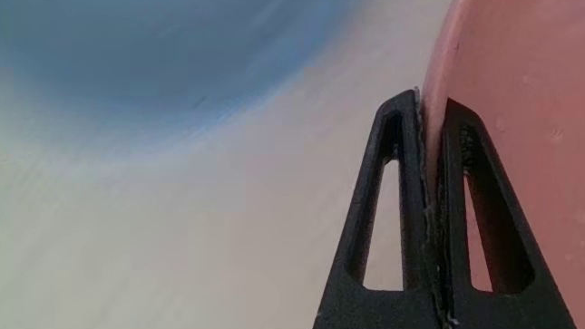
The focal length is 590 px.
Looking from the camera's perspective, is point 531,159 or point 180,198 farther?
point 180,198

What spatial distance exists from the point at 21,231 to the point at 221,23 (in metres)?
0.129

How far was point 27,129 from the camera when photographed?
0.927 feet

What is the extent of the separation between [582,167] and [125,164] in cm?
19.5

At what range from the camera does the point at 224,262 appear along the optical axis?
26.7cm

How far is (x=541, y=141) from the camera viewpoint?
153 millimetres

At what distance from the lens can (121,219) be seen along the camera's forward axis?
27.5cm

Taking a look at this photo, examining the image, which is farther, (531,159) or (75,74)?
(75,74)

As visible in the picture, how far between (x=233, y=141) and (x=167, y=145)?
0.030 meters

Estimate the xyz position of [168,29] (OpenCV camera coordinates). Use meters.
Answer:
(-0.057, -0.063, 0.281)

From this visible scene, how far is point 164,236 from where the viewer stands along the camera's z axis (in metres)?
0.272

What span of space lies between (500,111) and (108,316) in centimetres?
19.9

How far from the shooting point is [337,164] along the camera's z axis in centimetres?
26.6

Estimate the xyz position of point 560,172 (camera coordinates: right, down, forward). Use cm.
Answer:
(7.4, 0.2, 15.7)

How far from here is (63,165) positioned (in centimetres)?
28.0

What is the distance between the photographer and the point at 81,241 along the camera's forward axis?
27.6 cm

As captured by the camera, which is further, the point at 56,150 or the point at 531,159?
the point at 56,150

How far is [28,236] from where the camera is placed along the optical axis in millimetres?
279

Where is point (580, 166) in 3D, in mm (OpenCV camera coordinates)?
(82, 1, 160)

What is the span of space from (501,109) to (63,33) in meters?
0.216

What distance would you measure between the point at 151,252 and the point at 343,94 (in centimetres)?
11.0
